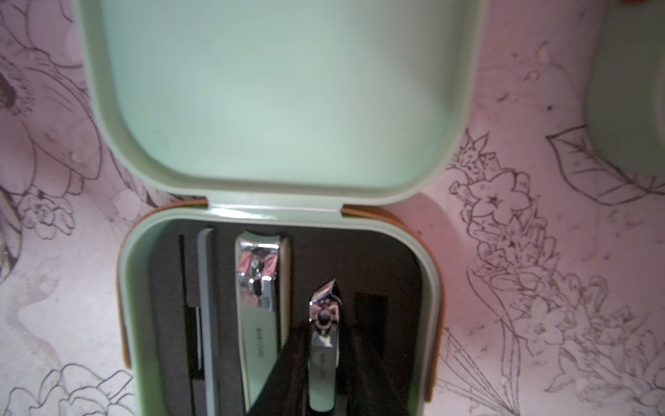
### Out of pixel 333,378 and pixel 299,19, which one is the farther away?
Pixel 333,378.

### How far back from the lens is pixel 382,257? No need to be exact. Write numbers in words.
Nine centimetres.

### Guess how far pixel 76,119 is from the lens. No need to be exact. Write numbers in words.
Nine centimetres.

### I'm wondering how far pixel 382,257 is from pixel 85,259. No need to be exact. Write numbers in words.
Thirteen centimetres.

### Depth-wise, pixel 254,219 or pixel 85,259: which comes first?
Pixel 254,219.

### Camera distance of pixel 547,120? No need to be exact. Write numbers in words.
Eight centimetres.

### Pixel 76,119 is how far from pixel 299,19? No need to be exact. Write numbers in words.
Ten centimetres.

